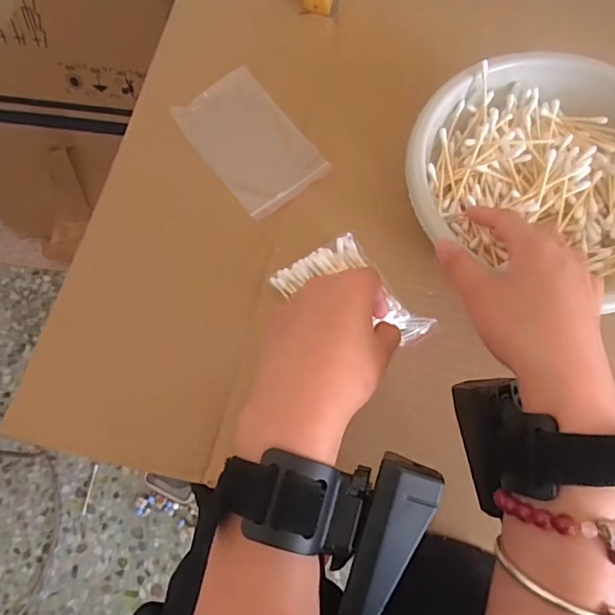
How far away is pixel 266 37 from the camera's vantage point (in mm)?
452

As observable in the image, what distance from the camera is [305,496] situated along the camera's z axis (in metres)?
0.202

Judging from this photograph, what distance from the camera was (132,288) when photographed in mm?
373

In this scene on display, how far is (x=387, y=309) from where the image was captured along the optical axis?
1.144 ft

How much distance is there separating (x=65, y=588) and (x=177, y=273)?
22.76 inches

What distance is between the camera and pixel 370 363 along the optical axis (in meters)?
0.242

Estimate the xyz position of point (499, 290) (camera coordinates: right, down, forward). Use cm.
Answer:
(9.7, -0.9, 25.4)

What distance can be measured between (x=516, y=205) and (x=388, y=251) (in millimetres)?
97

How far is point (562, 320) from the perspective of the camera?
0.226 m

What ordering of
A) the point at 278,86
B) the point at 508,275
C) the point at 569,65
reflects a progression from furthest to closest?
the point at 278,86, the point at 569,65, the point at 508,275

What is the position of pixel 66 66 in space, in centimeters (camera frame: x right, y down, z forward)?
(-29.9, -30.0, 62.3)

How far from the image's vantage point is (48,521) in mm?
734

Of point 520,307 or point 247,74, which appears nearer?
point 520,307

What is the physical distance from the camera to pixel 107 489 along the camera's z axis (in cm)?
74.5

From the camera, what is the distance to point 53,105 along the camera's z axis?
0.669m

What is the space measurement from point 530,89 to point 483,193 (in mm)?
86

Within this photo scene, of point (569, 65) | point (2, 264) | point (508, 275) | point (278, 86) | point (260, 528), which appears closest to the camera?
point (260, 528)

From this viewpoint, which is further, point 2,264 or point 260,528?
point 2,264

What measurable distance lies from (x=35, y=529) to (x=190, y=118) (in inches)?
25.52

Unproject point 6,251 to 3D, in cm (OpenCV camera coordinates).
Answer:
(-53.9, -10.1, 89.5)

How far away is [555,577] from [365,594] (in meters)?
0.078

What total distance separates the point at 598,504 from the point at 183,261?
0.306 m

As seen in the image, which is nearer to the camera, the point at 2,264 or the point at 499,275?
the point at 499,275
